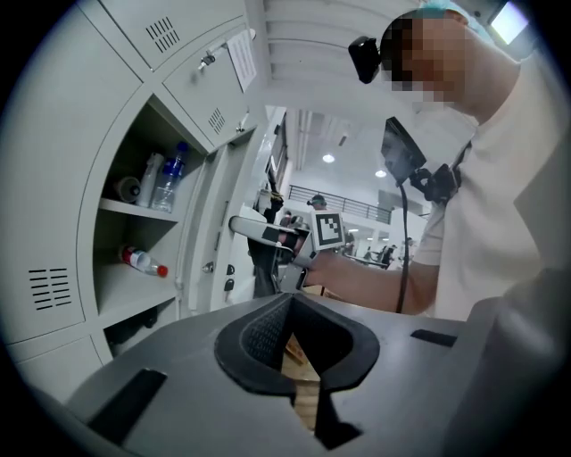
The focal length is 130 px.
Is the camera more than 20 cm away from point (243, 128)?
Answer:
Yes
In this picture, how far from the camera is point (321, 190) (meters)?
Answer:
Approximately 6.479 m.
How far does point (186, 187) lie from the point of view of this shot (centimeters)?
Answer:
Its depth is about 36.6 cm.
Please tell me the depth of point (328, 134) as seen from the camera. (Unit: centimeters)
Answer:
Point (328, 134) sits about 430.9 cm away.
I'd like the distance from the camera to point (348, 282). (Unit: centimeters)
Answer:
It's roughly 24.3 cm from the lens.
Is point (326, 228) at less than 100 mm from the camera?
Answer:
No
